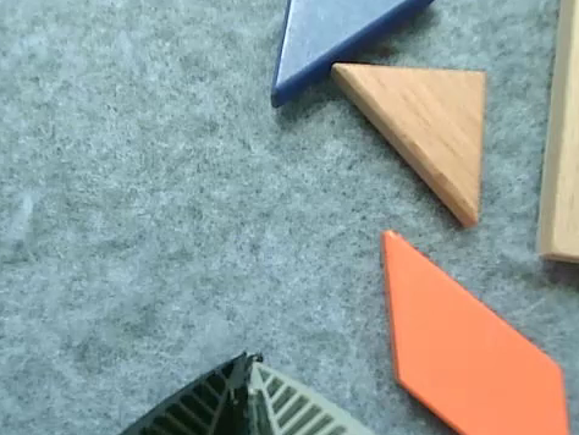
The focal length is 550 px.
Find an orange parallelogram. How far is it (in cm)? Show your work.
Location: (463, 361)
Opposite edges: (445, 421), (517, 333)
Size in the image = sqrt((517 - 445)^2 + (421 - 333)^2) = 114 px
Actual size ≈ 2.5 cm
Depth = focal length * actual size / size in the image = 550 * 2.5 / 114 = 12.1 cm
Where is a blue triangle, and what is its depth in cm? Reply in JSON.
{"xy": [325, 28], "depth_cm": 12.5}
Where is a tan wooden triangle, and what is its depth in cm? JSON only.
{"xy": [425, 110], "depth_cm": 12.4}
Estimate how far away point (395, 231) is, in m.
0.132
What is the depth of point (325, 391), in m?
0.130
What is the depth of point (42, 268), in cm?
13.5
